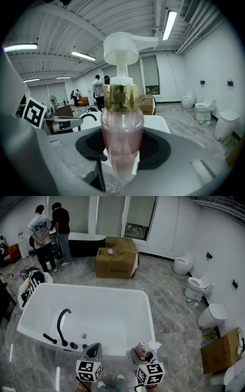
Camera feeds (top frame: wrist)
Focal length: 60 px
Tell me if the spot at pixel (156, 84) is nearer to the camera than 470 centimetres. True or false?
true
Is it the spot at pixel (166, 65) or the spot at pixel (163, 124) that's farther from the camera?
the spot at pixel (166, 65)
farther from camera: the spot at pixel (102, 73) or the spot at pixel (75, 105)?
the spot at pixel (75, 105)
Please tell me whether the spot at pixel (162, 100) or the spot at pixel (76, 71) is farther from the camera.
the spot at pixel (76, 71)
